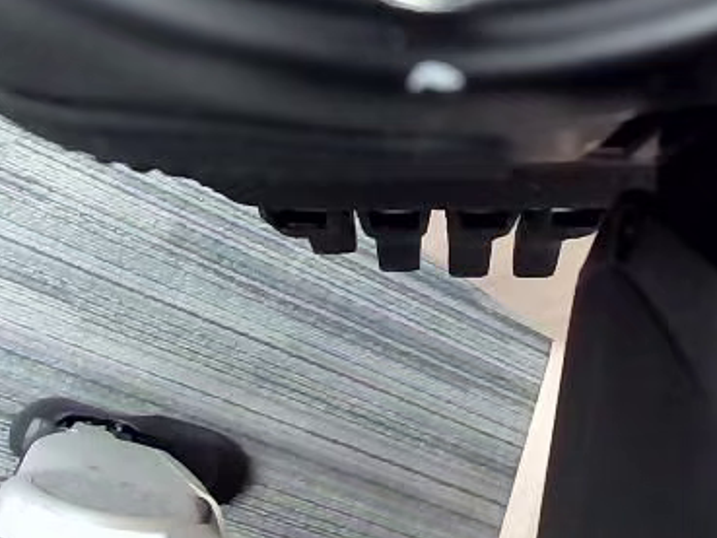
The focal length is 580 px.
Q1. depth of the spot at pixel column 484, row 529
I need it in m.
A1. 0.665

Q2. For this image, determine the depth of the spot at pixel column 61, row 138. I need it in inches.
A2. 2.7

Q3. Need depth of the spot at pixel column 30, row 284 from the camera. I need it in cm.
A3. 57.3

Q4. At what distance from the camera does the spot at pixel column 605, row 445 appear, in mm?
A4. 62

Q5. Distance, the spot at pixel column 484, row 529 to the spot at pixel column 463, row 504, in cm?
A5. 4.3

